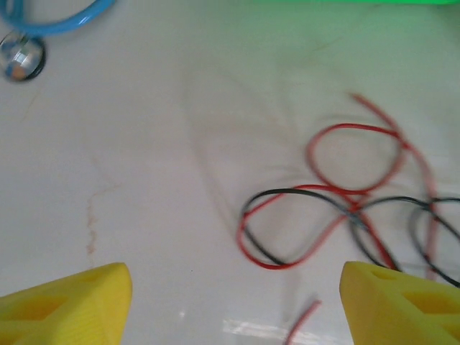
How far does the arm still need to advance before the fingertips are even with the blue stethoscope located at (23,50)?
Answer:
Approximately 191 millimetres.
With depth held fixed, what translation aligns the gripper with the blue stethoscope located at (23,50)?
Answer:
181 millimetres left, then 62 millimetres up.
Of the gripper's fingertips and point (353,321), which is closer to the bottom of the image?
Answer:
Point (353,321).
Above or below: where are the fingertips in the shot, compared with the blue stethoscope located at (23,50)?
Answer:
Below.
